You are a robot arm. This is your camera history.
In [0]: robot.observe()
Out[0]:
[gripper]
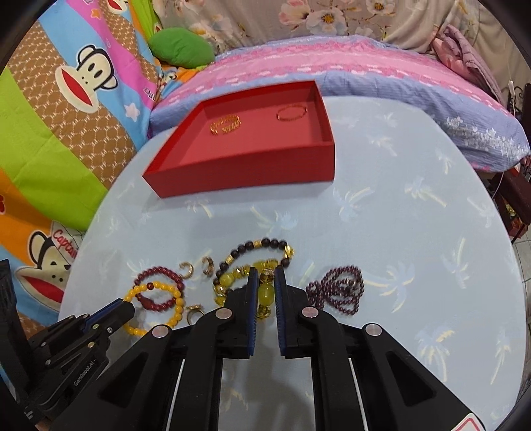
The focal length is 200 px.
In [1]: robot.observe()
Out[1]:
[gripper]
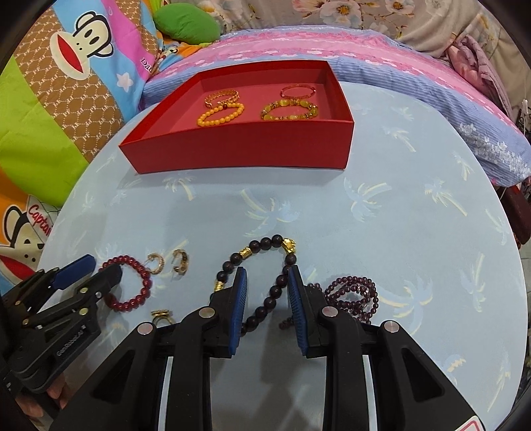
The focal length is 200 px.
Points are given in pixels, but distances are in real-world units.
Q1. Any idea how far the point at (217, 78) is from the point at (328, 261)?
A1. 0.374 m

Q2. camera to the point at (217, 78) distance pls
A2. 0.311 m

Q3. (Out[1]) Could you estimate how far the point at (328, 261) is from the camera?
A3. 0.134 m

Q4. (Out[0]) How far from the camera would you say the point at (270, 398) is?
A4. 0.113 m

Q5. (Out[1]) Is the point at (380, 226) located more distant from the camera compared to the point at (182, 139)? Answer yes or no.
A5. no

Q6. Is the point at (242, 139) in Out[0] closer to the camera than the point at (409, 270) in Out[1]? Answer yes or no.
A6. no

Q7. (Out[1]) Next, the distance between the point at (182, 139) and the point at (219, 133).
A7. 0.038 m

